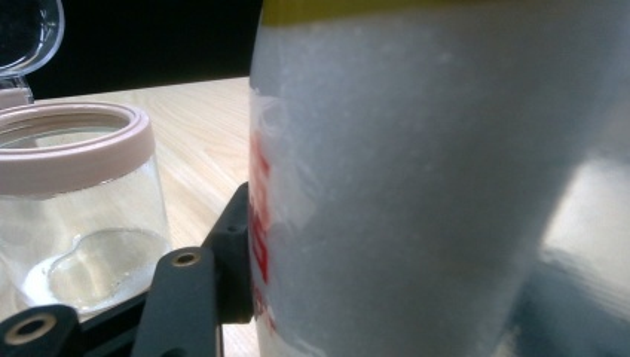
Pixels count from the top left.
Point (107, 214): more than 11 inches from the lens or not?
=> no
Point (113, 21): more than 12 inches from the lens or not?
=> yes
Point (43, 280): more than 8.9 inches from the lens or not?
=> no
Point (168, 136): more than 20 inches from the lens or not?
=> no
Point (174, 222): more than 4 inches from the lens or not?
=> yes
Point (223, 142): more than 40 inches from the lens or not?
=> no
